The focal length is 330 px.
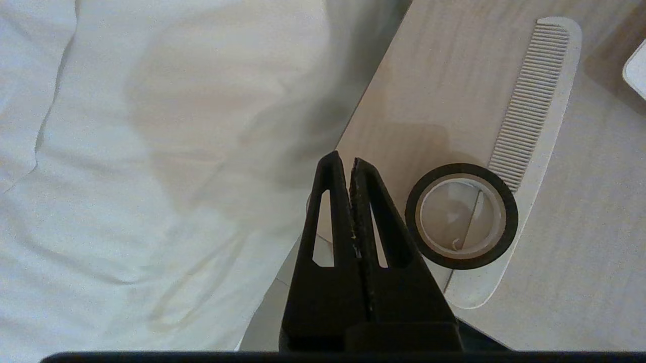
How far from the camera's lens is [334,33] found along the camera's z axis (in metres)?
0.20

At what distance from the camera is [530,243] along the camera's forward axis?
0.17 metres

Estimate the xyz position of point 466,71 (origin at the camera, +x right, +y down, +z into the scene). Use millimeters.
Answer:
(83, -65, 188)

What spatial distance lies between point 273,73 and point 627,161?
0.631 feet

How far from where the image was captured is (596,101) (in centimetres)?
17.0

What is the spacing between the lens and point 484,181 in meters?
0.17

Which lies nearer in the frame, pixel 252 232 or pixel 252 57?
pixel 252 57

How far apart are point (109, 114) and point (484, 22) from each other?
0.21 meters

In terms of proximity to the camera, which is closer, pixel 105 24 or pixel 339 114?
pixel 105 24

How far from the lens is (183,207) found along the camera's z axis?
17.8cm

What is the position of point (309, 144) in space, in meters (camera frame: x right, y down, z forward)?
(-0.011, -0.030, 0.247)

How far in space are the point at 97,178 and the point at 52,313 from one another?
0.07 meters

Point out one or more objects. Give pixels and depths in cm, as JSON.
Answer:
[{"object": "white comb", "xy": [535, 101], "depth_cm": 17.7}]

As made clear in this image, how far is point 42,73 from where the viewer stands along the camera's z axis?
0.532 feet

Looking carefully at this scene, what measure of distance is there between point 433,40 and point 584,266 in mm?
150

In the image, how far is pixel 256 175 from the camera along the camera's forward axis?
0.22m

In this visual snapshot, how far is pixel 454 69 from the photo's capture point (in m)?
0.19
